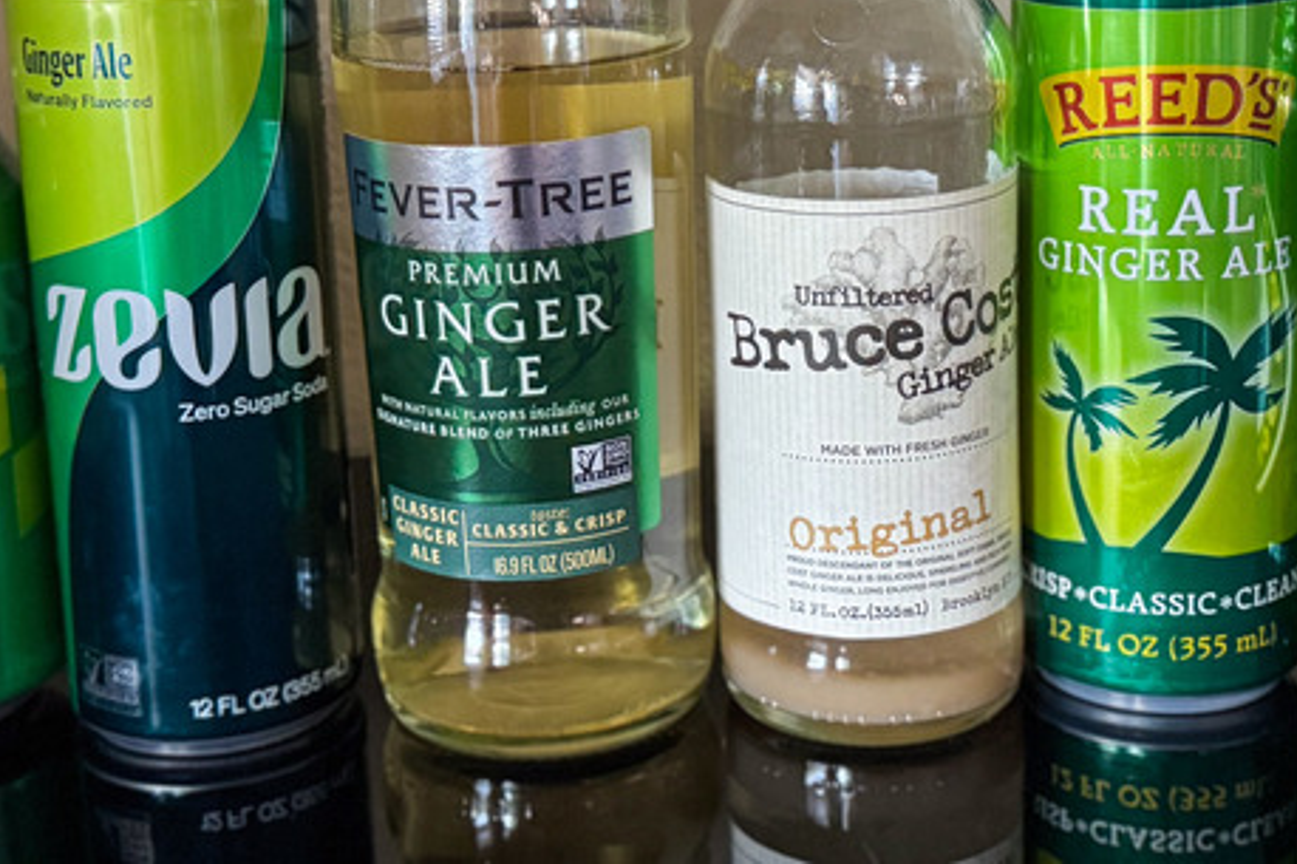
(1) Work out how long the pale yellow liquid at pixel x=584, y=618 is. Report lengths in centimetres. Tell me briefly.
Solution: Around 13.8 cm long.
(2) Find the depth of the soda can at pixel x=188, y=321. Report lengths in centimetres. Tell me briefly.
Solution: Estimated at 61.3 cm.
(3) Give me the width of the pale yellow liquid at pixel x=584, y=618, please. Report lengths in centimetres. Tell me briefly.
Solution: Roughly 6.4 cm.
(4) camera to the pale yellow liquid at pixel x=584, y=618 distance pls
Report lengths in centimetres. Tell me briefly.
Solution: Approximately 63.8 cm.
